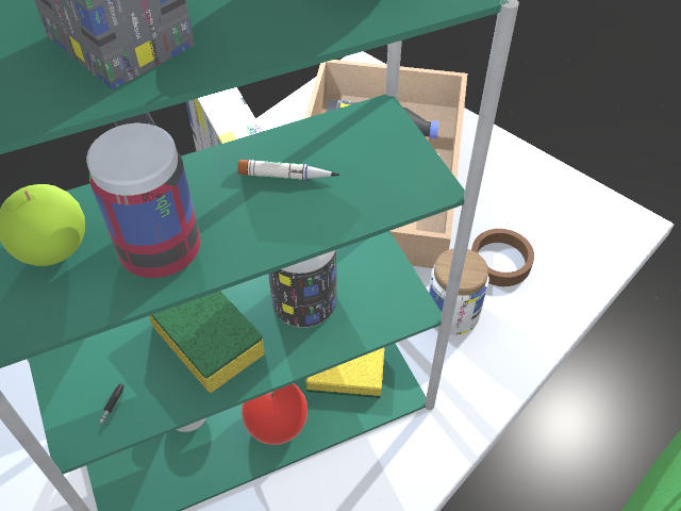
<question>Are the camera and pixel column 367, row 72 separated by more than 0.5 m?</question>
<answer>Yes.</answer>
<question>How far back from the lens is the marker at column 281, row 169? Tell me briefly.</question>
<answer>I'd estimate 0.702 m.</answer>
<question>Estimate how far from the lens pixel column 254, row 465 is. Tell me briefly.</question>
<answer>Somewhere near 0.966 m.</answer>
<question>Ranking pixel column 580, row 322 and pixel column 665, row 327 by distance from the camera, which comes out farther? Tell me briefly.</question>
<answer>I think pixel column 665, row 327.</answer>
